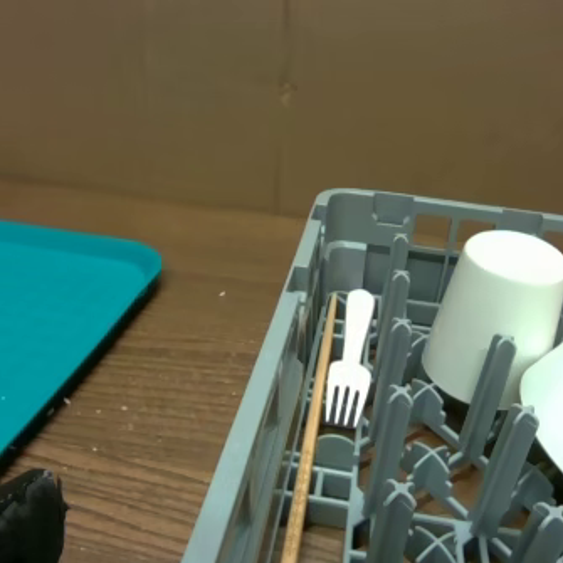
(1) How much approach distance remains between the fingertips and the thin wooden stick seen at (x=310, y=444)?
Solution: About 163 mm.
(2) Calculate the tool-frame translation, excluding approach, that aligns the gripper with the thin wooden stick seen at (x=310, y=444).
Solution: Left: 5 mm, then down: 121 mm.
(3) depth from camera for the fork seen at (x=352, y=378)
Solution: About 321 mm.
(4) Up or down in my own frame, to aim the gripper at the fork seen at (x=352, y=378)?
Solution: Down.
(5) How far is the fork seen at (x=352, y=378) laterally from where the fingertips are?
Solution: Right: 19 mm.
